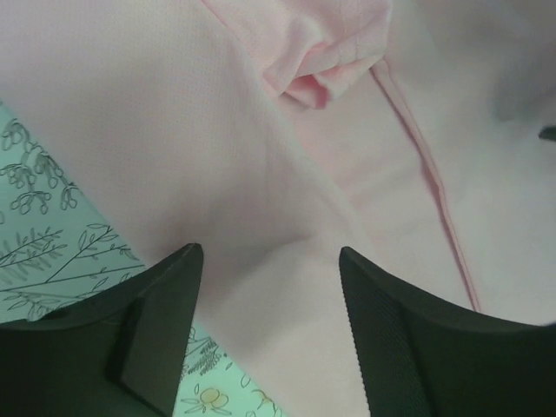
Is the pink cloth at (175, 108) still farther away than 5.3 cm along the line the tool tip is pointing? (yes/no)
no
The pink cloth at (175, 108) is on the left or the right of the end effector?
left
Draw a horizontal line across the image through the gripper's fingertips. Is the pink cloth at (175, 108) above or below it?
above
